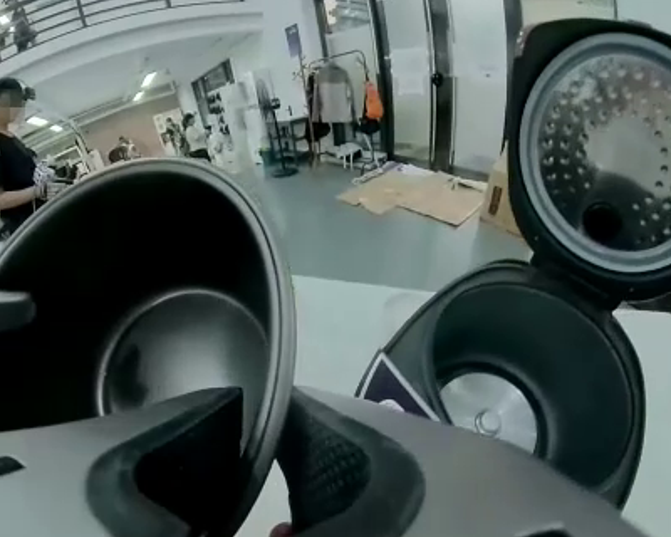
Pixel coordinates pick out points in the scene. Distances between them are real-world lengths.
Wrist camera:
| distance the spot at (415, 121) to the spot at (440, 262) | 2.06 m |
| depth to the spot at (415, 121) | 2.93 m |
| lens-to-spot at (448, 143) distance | 2.82 m |
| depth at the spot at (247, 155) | 4.42 m |
